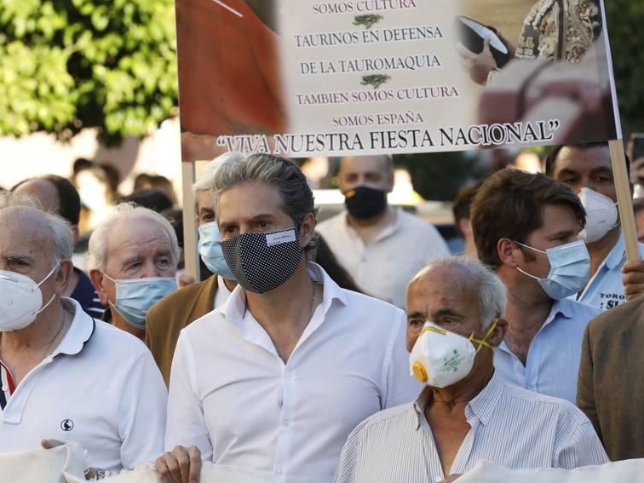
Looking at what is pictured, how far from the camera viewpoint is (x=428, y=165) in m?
49.0

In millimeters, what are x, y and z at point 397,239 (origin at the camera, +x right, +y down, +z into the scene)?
(398, -9, 17407)

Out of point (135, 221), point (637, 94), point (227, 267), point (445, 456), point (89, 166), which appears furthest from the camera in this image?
point (637, 94)

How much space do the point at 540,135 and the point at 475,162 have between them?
40238 millimetres

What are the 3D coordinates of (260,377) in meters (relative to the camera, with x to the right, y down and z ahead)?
(-0.17, 0.37, 8.93)

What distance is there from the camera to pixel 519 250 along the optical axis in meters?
10.8

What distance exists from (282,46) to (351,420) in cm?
293

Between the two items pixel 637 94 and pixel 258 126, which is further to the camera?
pixel 637 94

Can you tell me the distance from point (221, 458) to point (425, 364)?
2.89ft

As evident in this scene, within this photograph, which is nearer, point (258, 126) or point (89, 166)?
point (258, 126)

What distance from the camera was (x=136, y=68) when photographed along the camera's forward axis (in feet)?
88.8

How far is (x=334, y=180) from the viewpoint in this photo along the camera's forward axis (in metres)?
38.0

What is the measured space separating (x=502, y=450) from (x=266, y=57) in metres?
3.51

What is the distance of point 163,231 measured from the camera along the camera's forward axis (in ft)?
40.0

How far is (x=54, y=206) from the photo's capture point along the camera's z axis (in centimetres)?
1304

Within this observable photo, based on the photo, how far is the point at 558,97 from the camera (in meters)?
11.0

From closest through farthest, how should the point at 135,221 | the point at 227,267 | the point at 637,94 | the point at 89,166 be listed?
the point at 227,267
the point at 135,221
the point at 89,166
the point at 637,94

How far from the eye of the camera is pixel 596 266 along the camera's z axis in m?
12.8

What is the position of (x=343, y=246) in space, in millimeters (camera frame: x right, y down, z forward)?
(118, 28, 17969)

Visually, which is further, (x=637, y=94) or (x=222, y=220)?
(x=637, y=94)

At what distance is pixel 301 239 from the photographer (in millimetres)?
9086

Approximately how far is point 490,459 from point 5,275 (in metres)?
1.61

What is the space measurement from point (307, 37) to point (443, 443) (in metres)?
3.29
